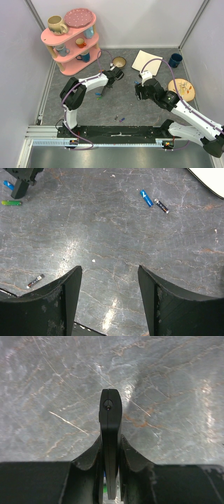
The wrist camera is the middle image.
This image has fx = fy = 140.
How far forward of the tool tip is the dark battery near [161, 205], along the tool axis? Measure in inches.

Close to 7.5 in.

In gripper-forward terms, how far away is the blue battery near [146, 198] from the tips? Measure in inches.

About 8.1 in.

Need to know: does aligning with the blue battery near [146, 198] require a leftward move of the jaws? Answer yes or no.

no

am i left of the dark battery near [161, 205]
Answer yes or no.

yes

